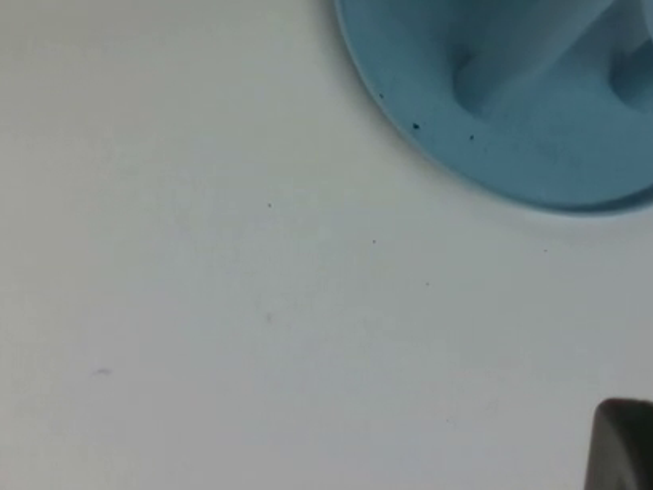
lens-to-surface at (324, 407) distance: 356 millimetres
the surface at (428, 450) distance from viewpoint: 363 millimetres
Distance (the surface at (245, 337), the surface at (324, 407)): 39 millimetres
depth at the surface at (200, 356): 349 millimetres
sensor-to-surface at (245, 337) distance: 356 millimetres
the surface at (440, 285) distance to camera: 385 millimetres
